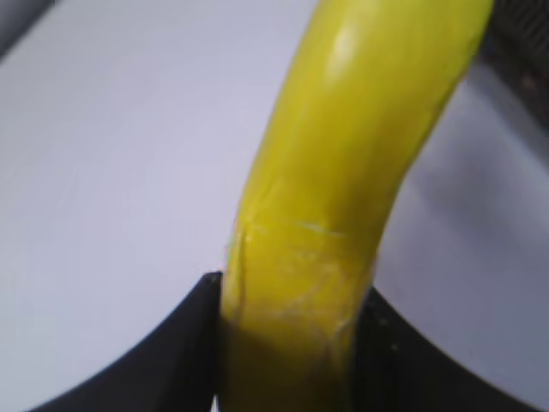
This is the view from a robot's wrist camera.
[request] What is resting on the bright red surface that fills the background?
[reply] The surface is pale greyish, not red.
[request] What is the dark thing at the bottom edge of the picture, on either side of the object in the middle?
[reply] It looks like the fingers of a gripper.
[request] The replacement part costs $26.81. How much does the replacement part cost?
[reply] The replacement part costs $26.81.
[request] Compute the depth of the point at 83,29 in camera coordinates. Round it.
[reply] 33cm.
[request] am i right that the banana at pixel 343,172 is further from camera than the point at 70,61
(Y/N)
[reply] N
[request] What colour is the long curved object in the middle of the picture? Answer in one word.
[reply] Yellow
